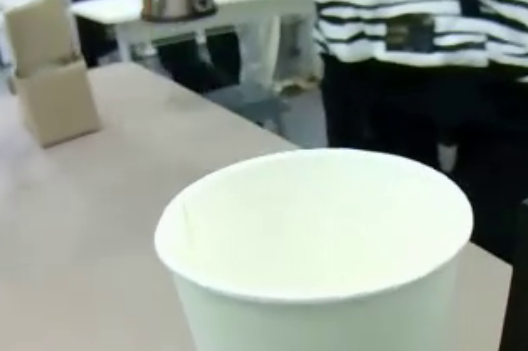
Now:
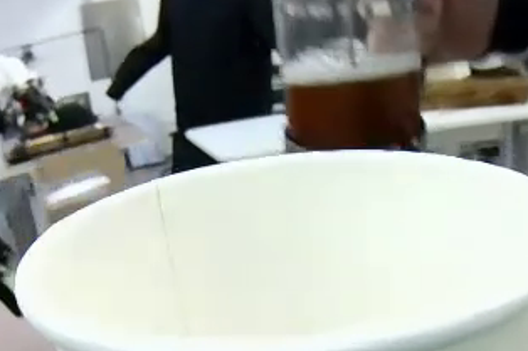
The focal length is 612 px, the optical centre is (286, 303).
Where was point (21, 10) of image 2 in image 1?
out of view
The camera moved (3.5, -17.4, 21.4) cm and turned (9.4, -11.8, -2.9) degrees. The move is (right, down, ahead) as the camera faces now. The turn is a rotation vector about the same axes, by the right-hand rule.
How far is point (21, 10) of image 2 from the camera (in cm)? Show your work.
Same point in image 1: out of view, so can't triangulate
Estimated depth ≈ 523.5 cm
